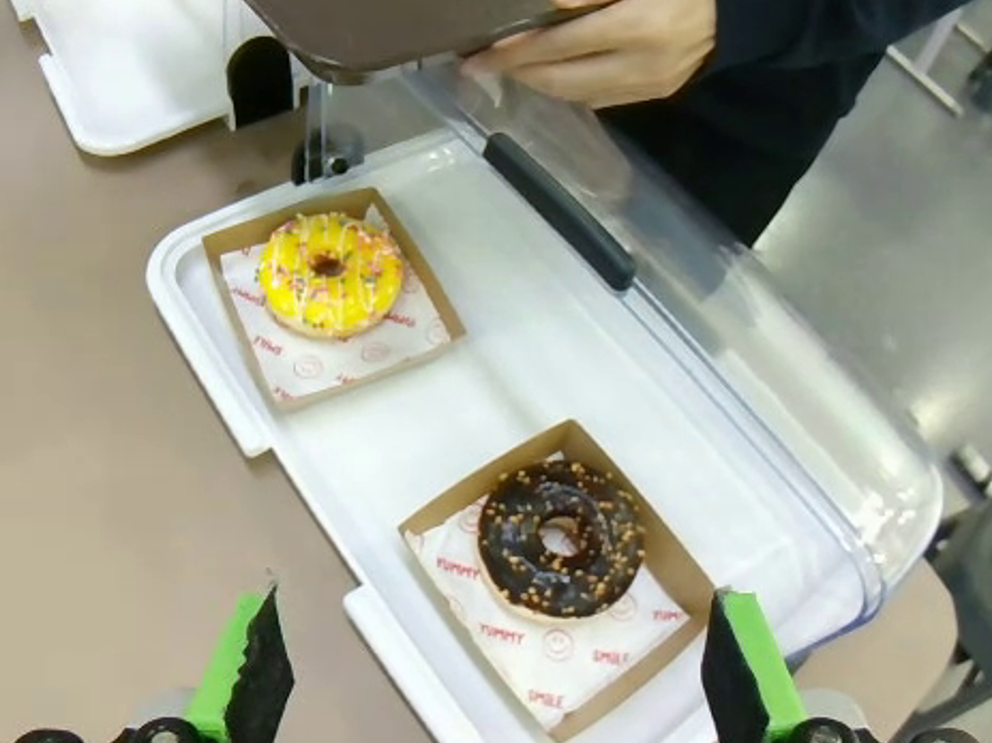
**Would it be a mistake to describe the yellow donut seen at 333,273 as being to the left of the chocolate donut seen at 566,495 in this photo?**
no

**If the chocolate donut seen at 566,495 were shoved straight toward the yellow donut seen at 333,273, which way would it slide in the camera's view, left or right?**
left

